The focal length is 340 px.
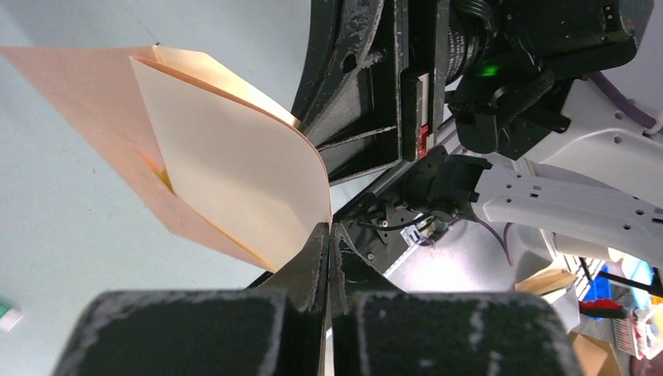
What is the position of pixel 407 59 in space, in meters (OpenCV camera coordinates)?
(0.037, -0.065, 0.170)

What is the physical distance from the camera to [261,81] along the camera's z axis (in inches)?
17.80

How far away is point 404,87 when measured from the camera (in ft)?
0.567

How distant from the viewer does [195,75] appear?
137mm

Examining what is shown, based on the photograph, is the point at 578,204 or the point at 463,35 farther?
the point at 578,204

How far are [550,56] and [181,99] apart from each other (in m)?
0.207

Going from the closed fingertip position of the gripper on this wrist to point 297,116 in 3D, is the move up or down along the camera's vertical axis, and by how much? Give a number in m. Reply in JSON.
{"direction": "up", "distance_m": 0.056}

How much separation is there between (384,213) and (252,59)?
293 millimetres

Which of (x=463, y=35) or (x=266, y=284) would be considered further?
(x=463, y=35)

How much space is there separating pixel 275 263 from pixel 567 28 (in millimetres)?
203

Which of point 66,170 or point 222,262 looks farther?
point 222,262

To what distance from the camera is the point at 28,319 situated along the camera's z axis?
13.45 inches

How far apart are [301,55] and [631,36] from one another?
0.384m

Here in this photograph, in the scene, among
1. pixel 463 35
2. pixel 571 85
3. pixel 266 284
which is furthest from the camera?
pixel 571 85

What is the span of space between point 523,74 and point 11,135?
18.23 inches

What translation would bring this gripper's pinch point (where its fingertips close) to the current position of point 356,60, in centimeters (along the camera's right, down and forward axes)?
(1.2, -7.9, 0.8)

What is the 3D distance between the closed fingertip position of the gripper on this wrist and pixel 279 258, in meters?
0.056

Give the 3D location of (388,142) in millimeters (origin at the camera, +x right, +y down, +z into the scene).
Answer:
(31, -26, 193)

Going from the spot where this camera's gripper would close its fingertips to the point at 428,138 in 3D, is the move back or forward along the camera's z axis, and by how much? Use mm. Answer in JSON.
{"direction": "forward", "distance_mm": 40}

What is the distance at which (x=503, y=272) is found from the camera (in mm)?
691

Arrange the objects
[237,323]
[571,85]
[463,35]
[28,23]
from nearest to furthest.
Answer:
1. [237,323]
2. [463,35]
3. [571,85]
4. [28,23]

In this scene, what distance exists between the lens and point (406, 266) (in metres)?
0.568

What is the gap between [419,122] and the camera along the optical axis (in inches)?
7.16

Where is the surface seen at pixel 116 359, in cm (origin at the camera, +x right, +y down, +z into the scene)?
(-2.0, 1.5, 3.0)

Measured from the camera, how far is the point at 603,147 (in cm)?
24.3

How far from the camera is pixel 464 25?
19.2 cm

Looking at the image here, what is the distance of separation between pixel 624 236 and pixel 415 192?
0.249 meters
